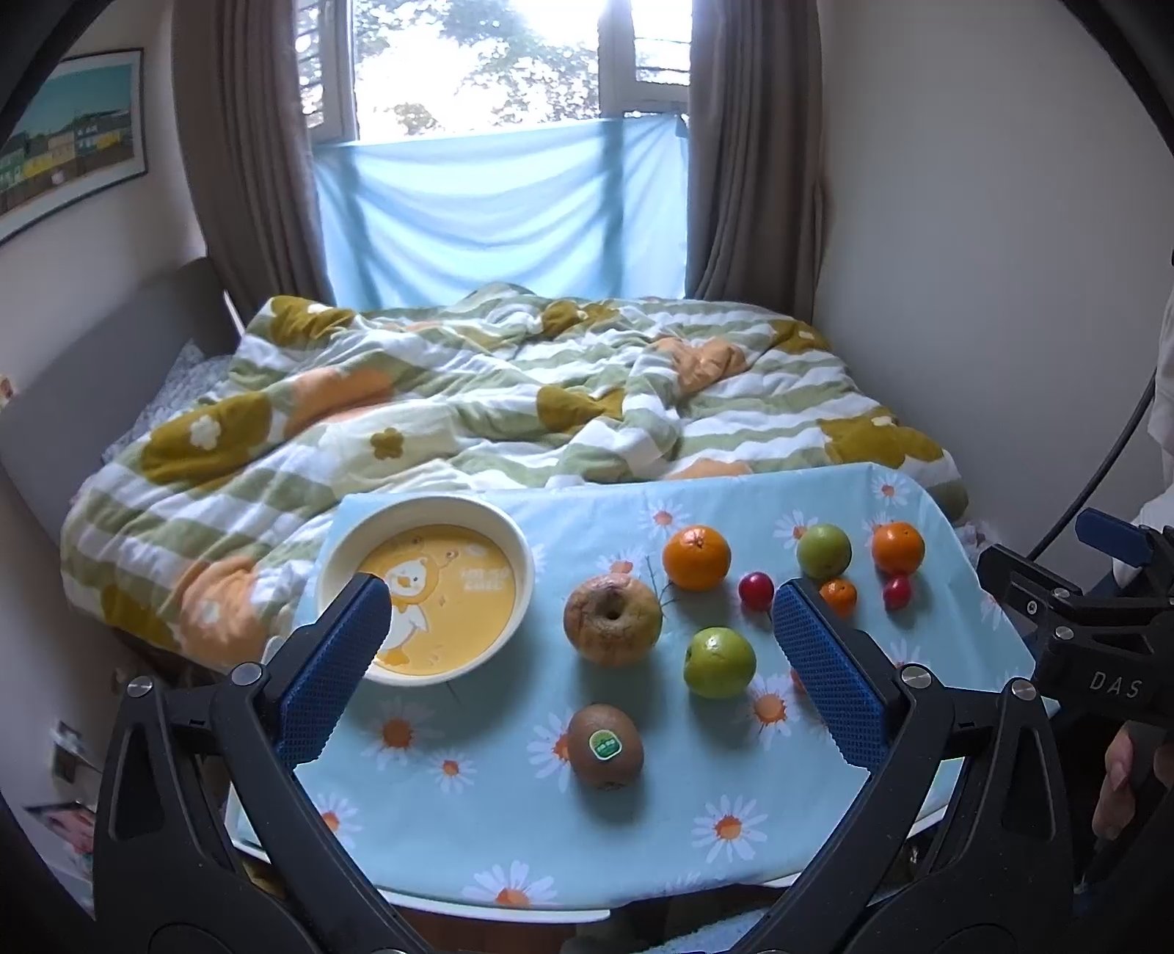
Prompt: What's the orange at (x=695, y=558)'s width?
Options: 14 mm | 58 mm | 29 mm
Response: 58 mm

Prompt: Tell me the distance from the viewpoint to the green-striped quilt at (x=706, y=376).
Options: 968 mm | 2070 mm
Response: 968 mm

